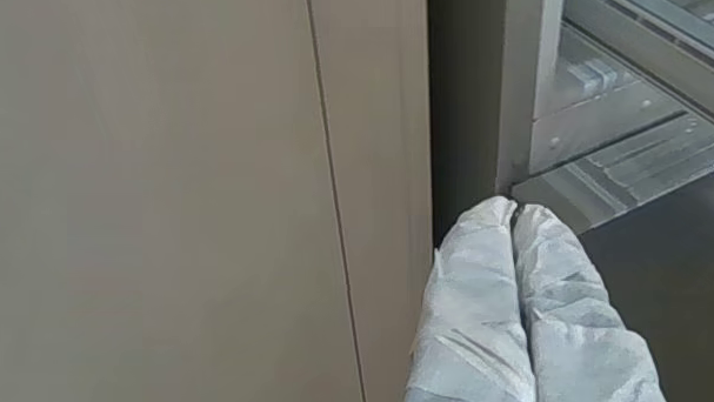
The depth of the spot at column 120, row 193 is 399 millimetres.
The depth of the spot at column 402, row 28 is 417 millimetres.
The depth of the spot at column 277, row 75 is 399 millimetres.
